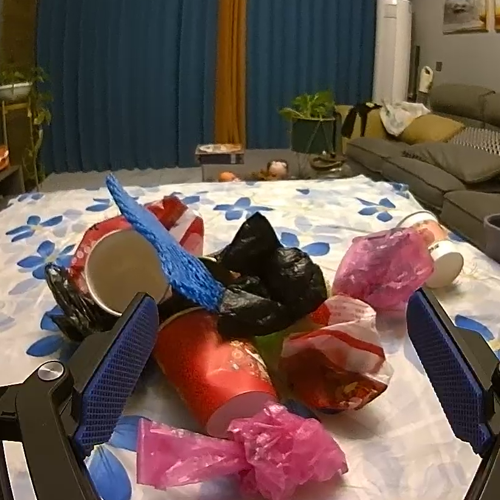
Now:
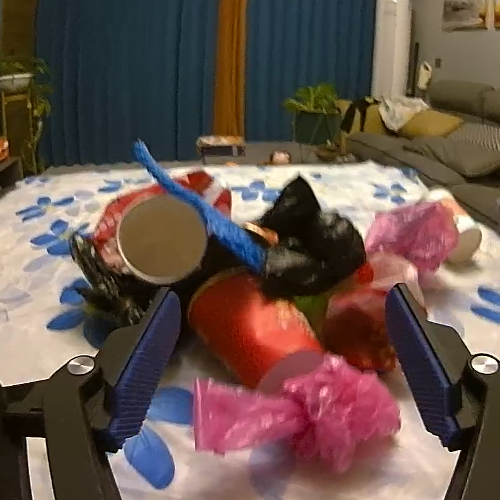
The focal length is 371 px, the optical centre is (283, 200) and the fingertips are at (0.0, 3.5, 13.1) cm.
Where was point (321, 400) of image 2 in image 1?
[258, 446]
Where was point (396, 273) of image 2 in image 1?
[351, 317]
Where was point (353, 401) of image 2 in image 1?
[291, 448]
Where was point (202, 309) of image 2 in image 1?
[164, 342]
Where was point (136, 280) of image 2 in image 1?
[104, 312]
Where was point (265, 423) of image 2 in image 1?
[205, 463]
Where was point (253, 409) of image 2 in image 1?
[195, 449]
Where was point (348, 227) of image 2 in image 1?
[307, 265]
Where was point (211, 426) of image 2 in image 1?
[153, 463]
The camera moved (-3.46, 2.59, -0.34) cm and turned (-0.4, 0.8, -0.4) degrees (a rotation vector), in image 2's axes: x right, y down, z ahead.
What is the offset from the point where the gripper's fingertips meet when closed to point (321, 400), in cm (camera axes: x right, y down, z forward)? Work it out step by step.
In image 1: (258, 446)
Lens distortion: too large to triangulate
Depth by eye ≈ 16.6 cm
Right of the camera ≈ 1.9 cm
Down from the camera ≈ 10.0 cm
Offset = (right, down, depth) - fingertips = (1.9, 10.0, 16.6) - (0.0, 3.5, 13.1) = (1.9, 6.5, 3.5) cm
Between the fingers? no
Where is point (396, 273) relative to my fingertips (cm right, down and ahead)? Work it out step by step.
In image 1: (351, 317)
Lens distortion: small
Corrected for the turn = (351, 317) rotated by (0.4, -0.8, 0.4) degrees = (345, 314)
Shift in x = 345 - 396 = -51 px
Pixels from centre = 345 - 283 = 62 px
Depth = (focal length * move right - pixels from centre * move ahead) / shift = (371 * (-3.46) - 62 * (-0.34)) / (-51) = (-1283.66 - (-21.08)) / (-51) = -1262.58 / (-51) = 24.8 cm
Right of the camera ≈ 7.9 cm
Down from the camera ≈ 5.1 cm
Offset = (right, down, depth) - fingertips = (7.9, 5.1, 24.8) - (0.0, 3.5, 13.1) = (7.9, 1.6, 11.7) cm
Between the fingers? no
